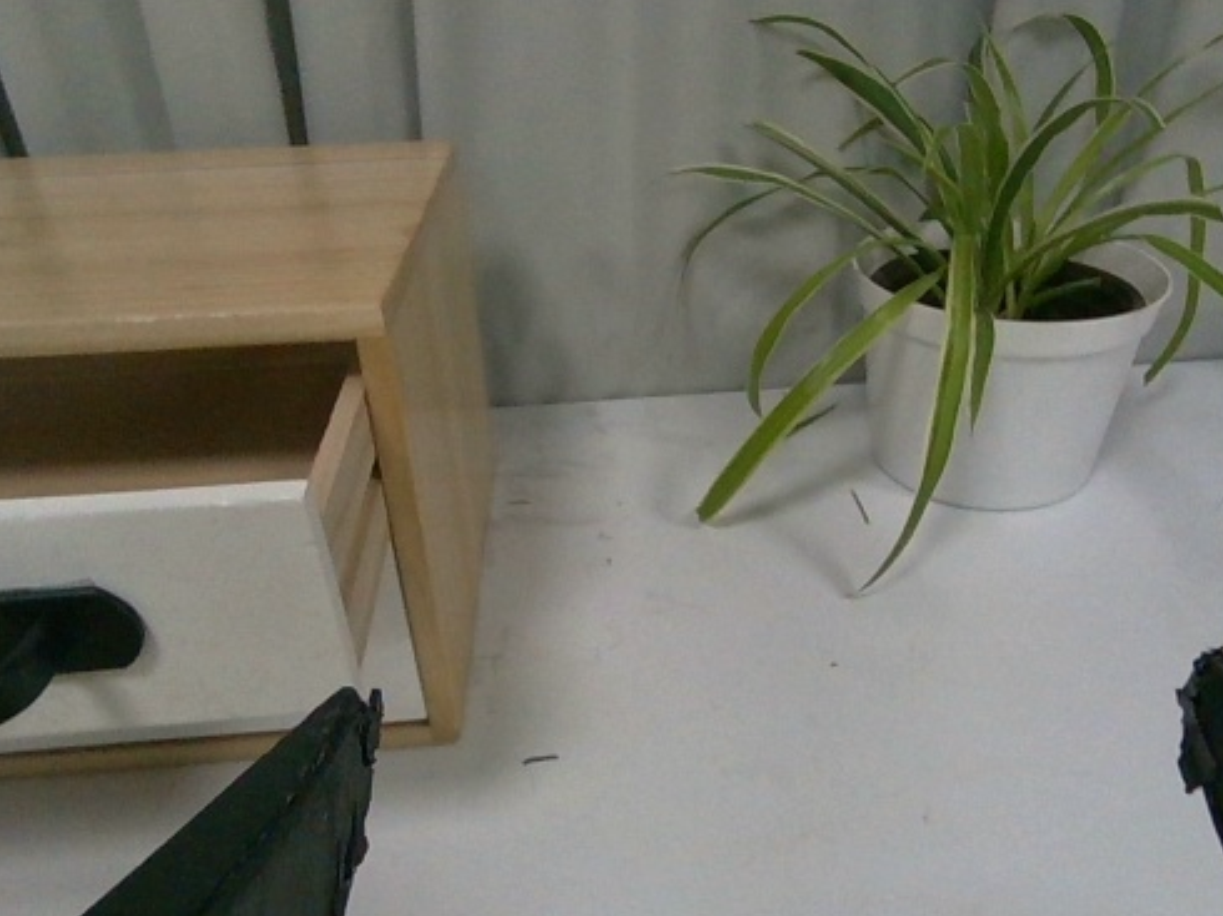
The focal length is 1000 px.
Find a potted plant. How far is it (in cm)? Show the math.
Location: (999, 245)
Endpoints: (1034, 21), (1039, 502)
Size in pixels = sqrt((1039 - 1034)**2 + (502 - 21)**2) = 481 px
Real size ~ 29.0 cm
Depth = focal length * real size / size in pixels = 1000 * 29.0 / 481 = 60.3 cm
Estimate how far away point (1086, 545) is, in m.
0.571
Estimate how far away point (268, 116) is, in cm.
59.6
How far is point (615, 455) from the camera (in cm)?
67.5
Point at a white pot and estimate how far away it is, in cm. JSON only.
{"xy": [1029, 455], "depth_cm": 57.5}
